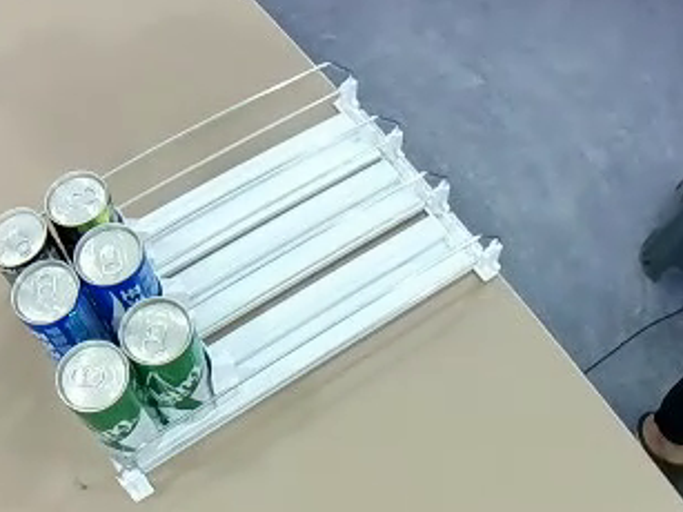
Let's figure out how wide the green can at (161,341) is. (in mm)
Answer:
around 49 mm
